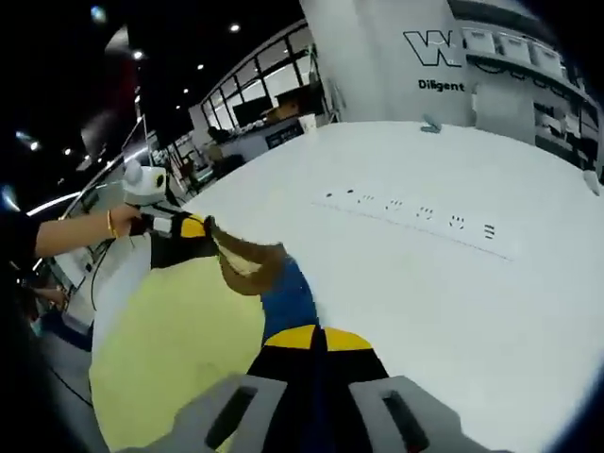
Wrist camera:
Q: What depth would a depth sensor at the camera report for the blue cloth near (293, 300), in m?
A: 0.159m
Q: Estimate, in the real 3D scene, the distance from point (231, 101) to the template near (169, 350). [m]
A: 5.946m
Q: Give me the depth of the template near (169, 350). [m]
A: 0.153m
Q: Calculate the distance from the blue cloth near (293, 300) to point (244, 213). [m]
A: 0.240m
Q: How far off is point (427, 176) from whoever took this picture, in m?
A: 0.286m
